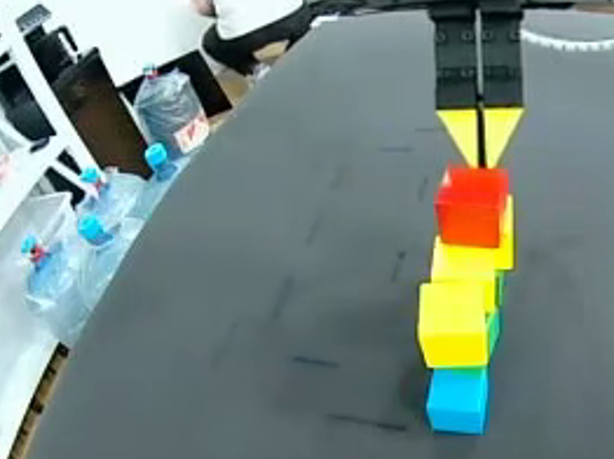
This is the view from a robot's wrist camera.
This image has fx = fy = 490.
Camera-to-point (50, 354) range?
1.497 meters
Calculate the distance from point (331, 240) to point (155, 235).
0.208 meters
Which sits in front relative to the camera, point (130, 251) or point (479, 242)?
point (479, 242)
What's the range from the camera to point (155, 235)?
0.509 meters
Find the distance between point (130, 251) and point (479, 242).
0.391 meters
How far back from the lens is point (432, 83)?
0.554 meters
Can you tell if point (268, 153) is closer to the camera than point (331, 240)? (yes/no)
no
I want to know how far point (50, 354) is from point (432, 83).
1.497 meters
